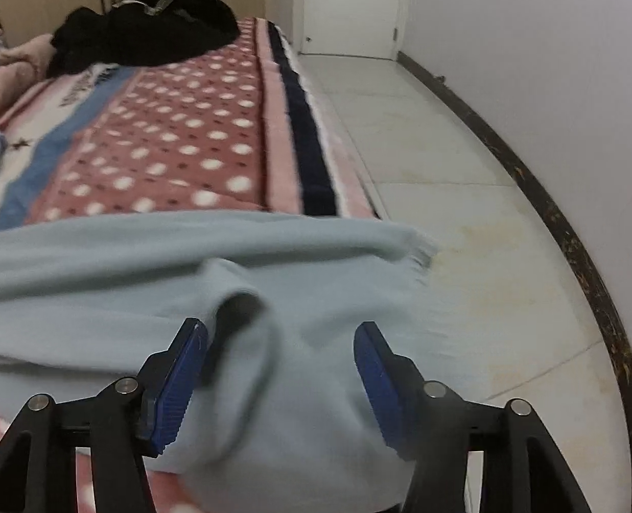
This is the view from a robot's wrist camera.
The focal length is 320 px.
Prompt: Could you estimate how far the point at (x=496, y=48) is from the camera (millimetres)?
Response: ~1173 millimetres.

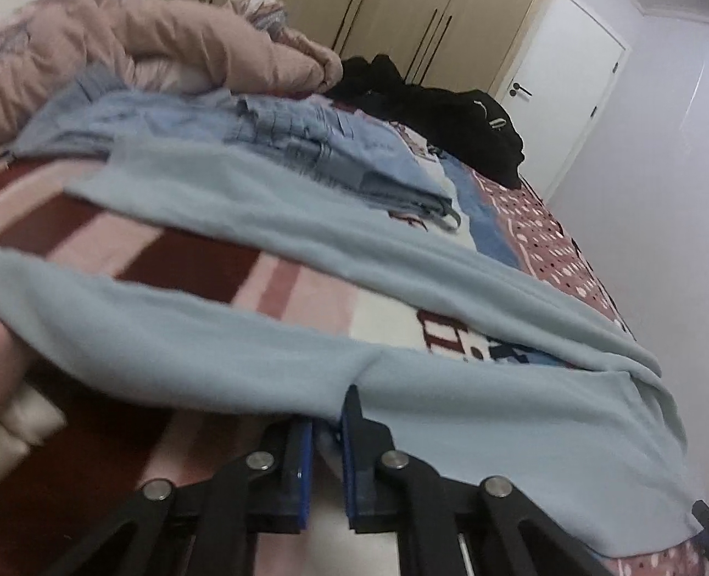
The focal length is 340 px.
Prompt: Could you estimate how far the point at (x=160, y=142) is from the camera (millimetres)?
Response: ~278 millimetres.

